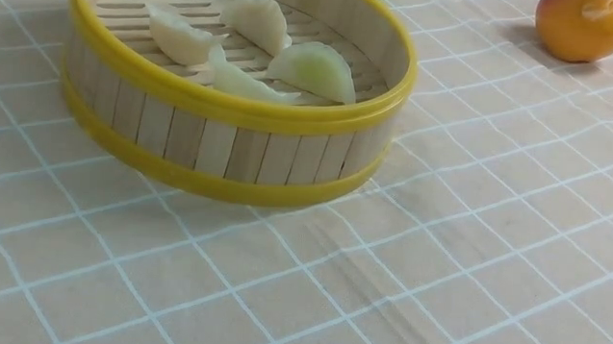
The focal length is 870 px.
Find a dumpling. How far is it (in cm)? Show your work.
Location: (253, 16)
Opposite edges: (232, 0), (290, 39)
Size in the image = sqrt((290 - 232)^2 + (39 - 0)^2) = 70 px
True size: about 4.8 cm
Depth = focal length * true size / size in the image = 870 * 4.8 / 70 = 59.7 cm
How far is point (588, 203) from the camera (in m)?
0.601
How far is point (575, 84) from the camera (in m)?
0.738
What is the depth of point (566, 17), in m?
0.739
